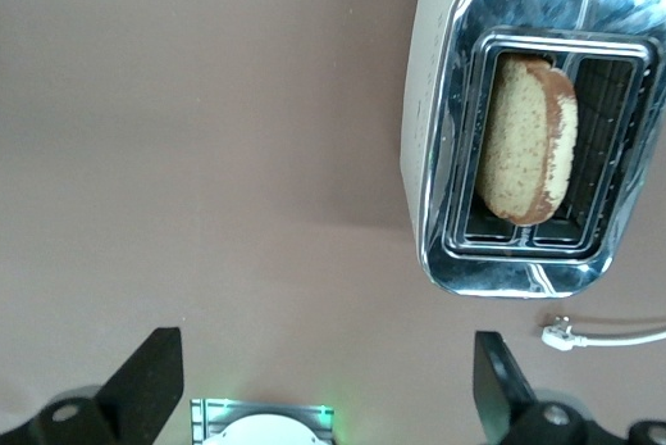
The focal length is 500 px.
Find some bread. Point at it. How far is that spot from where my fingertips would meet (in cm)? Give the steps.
Where the fingertips would meet: pixel (333, 341), depth ~ 16.4 cm
Bread: pixel (525, 159), depth ~ 30.7 cm
Forward = object depth - fingertip depth = 30.7 - 16.4 = 14.3 cm
Right of the fingertips ~ 11.0 cm
Down from the fingertips ~ -6.1 cm
Distance = sqrt(forward**2 + right**2 + down**2) = sqrt(14.3**2 + 11.0**2 + (-6.1)**2) = 19.0 cm
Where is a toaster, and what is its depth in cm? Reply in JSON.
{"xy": [606, 17], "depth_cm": 29.4}
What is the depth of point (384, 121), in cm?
50.5
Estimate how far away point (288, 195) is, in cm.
53.9
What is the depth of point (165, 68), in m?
0.477
